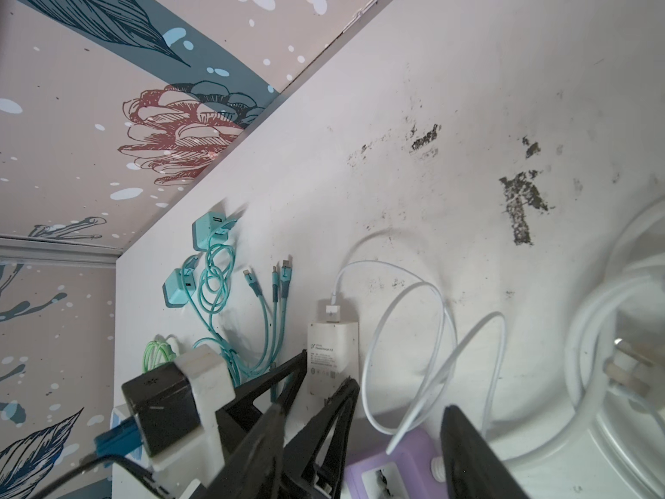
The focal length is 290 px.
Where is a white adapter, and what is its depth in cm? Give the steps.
Location: (332, 337)
Opposite edges: (307, 361), (359, 361)
Size in the image = 359 − 307 = 52 px
Actual size ≈ 4.7 cm
Depth = focal length × actual size / size in the image = 290 × 4.7 / 52 = 26.2 cm
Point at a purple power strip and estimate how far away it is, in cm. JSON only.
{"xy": [415, 452], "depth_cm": 19.7}
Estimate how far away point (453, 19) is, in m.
0.234
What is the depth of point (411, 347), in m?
0.231
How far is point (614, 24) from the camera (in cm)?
17.3
